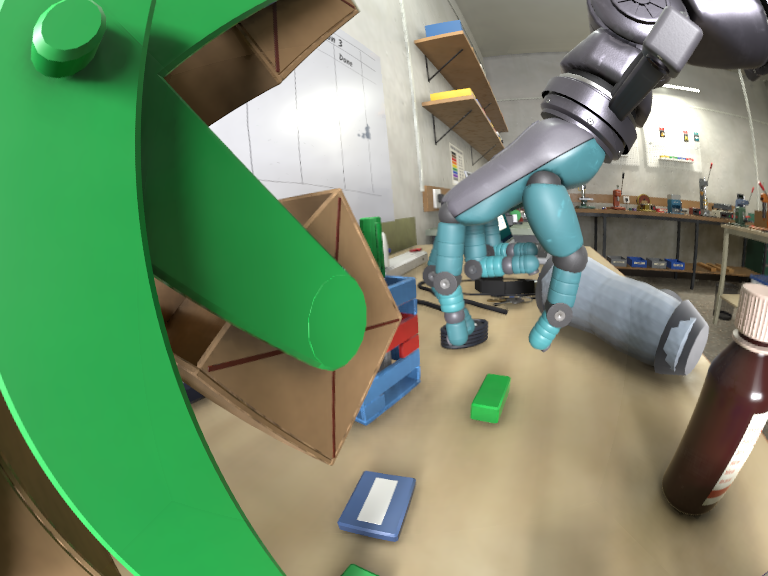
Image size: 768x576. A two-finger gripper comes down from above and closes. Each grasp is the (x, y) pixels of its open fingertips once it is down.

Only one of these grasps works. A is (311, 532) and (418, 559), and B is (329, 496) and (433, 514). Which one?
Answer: B

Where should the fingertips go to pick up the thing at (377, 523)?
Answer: [[332, 496], [430, 514]]

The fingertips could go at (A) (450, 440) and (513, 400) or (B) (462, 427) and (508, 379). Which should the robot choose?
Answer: B

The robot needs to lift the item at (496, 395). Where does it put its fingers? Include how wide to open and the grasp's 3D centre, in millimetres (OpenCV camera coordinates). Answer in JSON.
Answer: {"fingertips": [[464, 397], [519, 406]], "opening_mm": 42, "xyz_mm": [79, 84, 211]}

